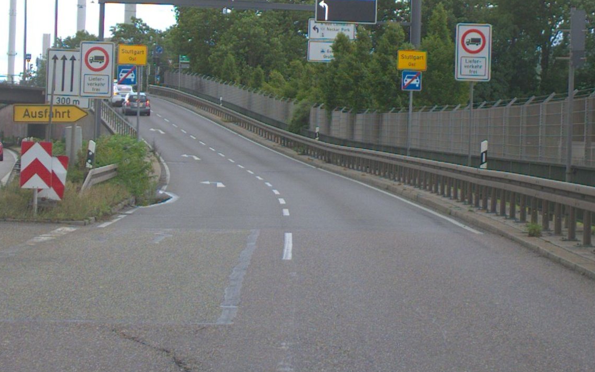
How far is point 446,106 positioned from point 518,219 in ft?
88.5

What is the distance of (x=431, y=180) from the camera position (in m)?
50.5

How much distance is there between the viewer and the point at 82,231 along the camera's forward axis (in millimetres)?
27124

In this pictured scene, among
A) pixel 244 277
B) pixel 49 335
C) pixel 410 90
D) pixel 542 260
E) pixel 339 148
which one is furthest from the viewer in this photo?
pixel 339 148

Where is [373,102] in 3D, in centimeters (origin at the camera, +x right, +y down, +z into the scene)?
(312, -340, 7418)

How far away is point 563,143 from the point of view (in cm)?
3423

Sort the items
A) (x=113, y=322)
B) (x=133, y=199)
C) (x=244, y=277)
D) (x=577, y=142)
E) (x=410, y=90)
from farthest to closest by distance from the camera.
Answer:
(x=410, y=90) > (x=133, y=199) > (x=577, y=142) > (x=244, y=277) > (x=113, y=322)

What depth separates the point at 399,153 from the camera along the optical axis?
63.9 metres

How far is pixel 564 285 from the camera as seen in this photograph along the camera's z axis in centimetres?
1892

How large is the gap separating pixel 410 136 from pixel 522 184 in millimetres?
30811

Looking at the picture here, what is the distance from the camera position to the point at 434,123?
5697 centimetres

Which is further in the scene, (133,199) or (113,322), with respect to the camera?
(133,199)

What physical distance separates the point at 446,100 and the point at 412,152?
7.22 ft

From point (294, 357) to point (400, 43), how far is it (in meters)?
55.4

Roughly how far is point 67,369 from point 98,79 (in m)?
37.0

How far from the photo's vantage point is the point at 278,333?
1358cm

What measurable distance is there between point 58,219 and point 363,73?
46514 mm

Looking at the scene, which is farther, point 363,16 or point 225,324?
point 363,16

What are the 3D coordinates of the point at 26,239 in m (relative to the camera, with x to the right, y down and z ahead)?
(-3.77, 0.73, 24.96)

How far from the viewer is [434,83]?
56.1 m

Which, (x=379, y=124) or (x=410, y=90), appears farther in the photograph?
(x=379, y=124)

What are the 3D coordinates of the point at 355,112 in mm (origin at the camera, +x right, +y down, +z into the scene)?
(2573, -3200, 79511)

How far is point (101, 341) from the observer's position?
12.8 meters
